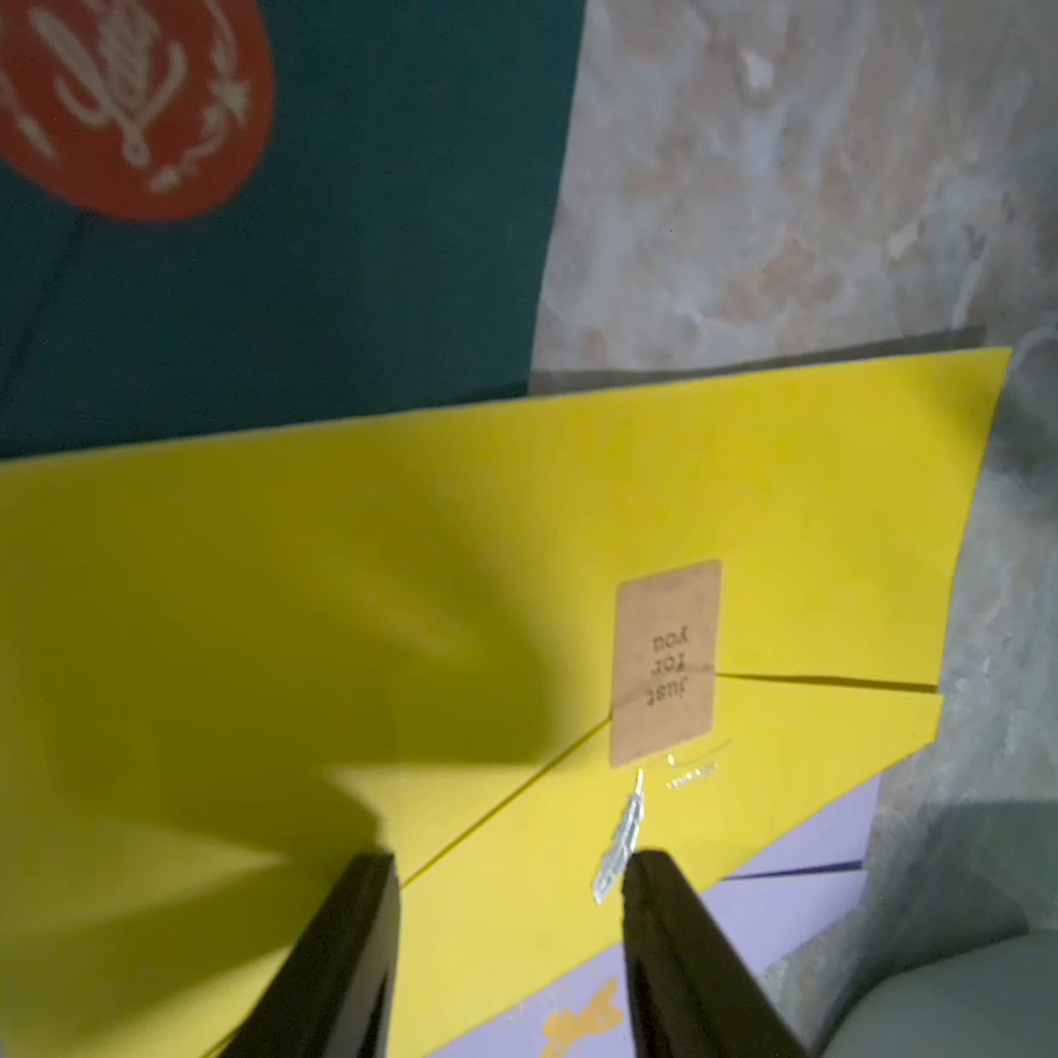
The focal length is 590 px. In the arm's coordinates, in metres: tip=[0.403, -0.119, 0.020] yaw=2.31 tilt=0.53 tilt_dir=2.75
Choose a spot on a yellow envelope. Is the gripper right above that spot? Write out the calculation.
Yellow envelope: pixel (193, 666)
Where the gripper would land: (475, 821)
Error right in the picture ≈ -0.041 m
Error up in the picture ≈ 0.036 m
Picture right, in the arm's axes = (cos(yaw), sin(yaw)) = (cos(2.31), sin(2.31)) = (-0.674, 0.739)
Picture up, in the arm's axes = (-sin(yaw), cos(yaw)) = (-0.739, -0.674)
Move = error right * picture right + error up * picture up = -0.041 * (-0.674, 0.739) + 0.036 * (-0.739, -0.674) = (0.001, -0.055) m
Target = tip + move = (0.403, -0.119) + (0.001, -0.055) = (0.404, -0.174) m
Length of the move = sqrt(0.001^2 + (-0.055)^2) = 0.055 m
Lined up (within 0.02 m)? 0.055 >= 0.02, so no
